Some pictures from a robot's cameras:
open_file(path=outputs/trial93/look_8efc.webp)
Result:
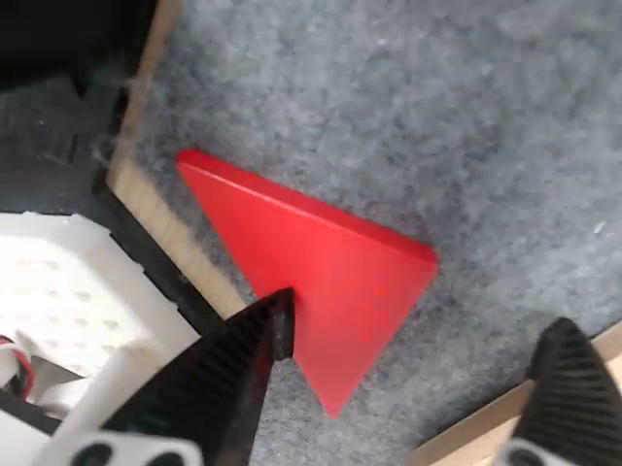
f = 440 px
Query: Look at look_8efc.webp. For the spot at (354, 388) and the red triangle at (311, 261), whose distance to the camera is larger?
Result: the spot at (354, 388)
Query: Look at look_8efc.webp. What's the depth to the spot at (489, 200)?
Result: 10.5 cm
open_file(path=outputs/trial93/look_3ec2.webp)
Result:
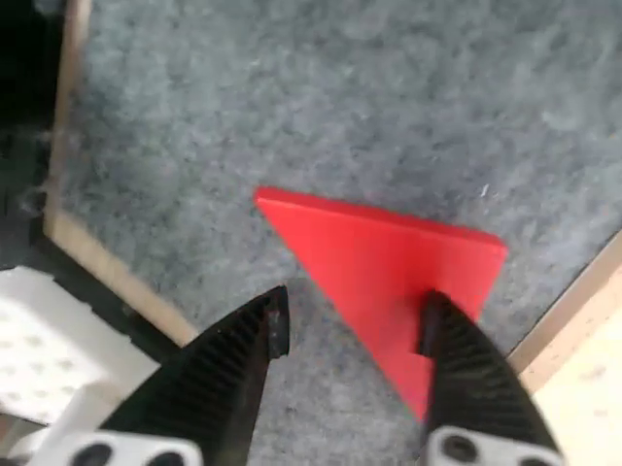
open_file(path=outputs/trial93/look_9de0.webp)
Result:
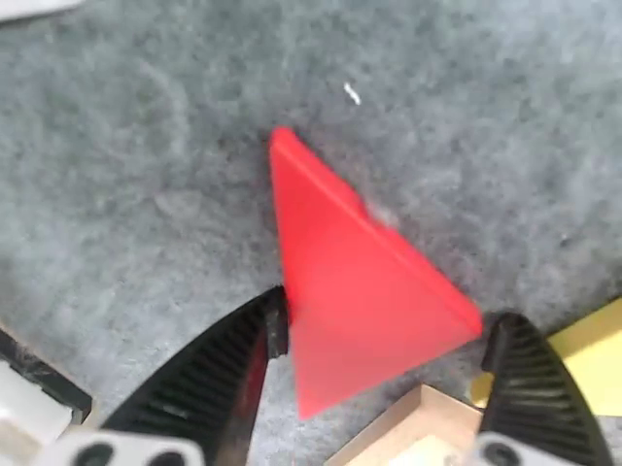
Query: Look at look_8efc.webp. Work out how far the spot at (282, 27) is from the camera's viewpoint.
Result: 9.1 cm
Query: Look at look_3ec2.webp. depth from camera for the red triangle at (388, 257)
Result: 12.3 cm
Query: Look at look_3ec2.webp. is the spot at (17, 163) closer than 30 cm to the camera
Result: yes
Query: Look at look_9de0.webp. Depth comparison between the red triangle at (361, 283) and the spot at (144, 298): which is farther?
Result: the spot at (144, 298)
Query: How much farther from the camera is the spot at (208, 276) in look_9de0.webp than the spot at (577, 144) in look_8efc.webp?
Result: 3.0 cm
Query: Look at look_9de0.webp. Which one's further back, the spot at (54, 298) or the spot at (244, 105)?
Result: the spot at (54, 298)
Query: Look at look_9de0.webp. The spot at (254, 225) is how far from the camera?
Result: 11.3 cm
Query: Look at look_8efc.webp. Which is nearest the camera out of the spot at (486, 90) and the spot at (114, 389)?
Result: the spot at (486, 90)
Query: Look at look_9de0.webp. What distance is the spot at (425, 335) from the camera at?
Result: 11.3 cm
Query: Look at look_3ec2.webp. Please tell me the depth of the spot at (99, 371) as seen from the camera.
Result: 12.6 cm
